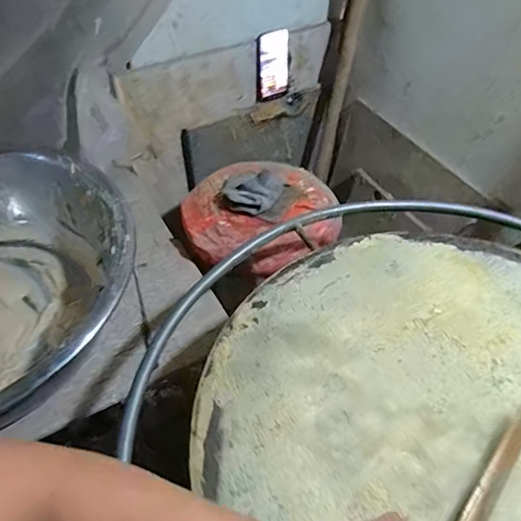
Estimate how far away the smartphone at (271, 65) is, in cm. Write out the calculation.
Edges: (272, 30), (272, 99)
True size across the view ~ 16.8 cm
Apparent size = 99 - 30 = 69 px
Focal length ~ 480 px
Distance = focal length * true size / apparent size = 480 * 16.8 / 69 = 116.9 cm
